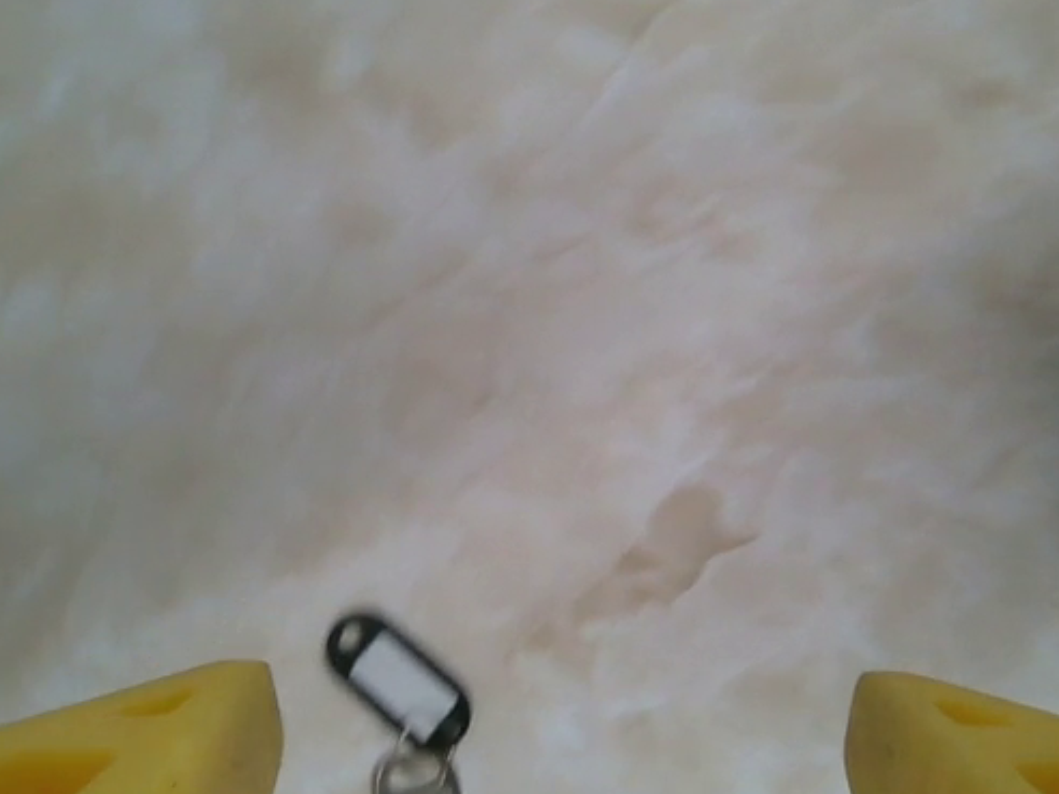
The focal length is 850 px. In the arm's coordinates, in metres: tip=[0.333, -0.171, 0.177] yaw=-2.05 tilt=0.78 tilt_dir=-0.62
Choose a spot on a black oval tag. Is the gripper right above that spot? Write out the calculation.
Black oval tag: pixel (401, 676)
Where the gripper would land: (486, 686)
Gap right in the picture ≈ -0.025 m
Gap up in the picture ≈ 0.003 m
Picture right, in the arm's axes = (cos(yaw), sin(yaw)) = (cos(-2.05), sin(-2.05)) = (-0.461, -0.887)
Picture up, in the arm's axes = (-sin(yaw), cos(yaw)) = (0.887, -0.461)
Move = gap right * picture right + gap up * picture up = -0.025 * (-0.461, -0.887) + 0.003 * (0.887, -0.461) = (0.014, 0.021) m
Goal = tip + move = (0.333, -0.171) + (0.014, 0.021) = (0.347, -0.150) m
Length of the move = sqrt(0.014^2 + 0.021^2) = 0.025 m
Lined up (within 0.02 m)? 0.025 >= 0.02, so no
